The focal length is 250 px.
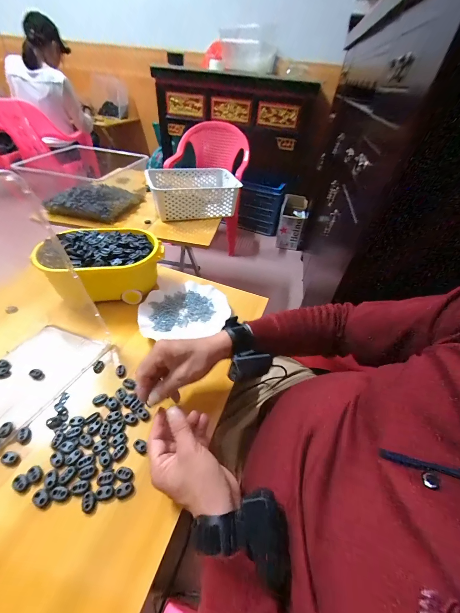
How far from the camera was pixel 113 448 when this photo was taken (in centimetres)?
34.4

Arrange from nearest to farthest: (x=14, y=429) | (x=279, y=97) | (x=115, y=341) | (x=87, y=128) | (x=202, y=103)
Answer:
(x=14, y=429) < (x=115, y=341) < (x=279, y=97) < (x=202, y=103) < (x=87, y=128)

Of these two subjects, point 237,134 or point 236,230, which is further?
point 236,230

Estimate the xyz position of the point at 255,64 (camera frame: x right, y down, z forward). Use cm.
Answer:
(16.8, -161.8, 166.3)

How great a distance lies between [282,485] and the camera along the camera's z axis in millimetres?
363

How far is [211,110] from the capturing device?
1465mm

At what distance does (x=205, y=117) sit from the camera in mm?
1482

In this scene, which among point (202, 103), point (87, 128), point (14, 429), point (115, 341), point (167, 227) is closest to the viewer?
point (14, 429)

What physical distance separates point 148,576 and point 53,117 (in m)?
2.291

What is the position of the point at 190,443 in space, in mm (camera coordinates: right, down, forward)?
(-46, 163, 294)

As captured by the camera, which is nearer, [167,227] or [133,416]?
[133,416]

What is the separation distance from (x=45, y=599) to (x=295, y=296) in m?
1.538

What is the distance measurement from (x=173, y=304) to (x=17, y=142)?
2.073 m

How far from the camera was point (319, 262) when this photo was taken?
176.5 cm

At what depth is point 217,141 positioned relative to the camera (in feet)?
4.742

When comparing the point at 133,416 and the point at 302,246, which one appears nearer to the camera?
the point at 133,416

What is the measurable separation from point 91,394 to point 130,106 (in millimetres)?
2653

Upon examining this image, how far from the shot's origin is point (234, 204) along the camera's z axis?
0.887 m

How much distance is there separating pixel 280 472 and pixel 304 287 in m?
1.368

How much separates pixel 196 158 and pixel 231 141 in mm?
281

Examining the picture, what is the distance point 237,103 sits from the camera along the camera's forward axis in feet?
4.497

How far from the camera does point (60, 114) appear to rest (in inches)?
63.92

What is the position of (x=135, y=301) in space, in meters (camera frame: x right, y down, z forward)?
(-0.208, -0.011, 0.544)
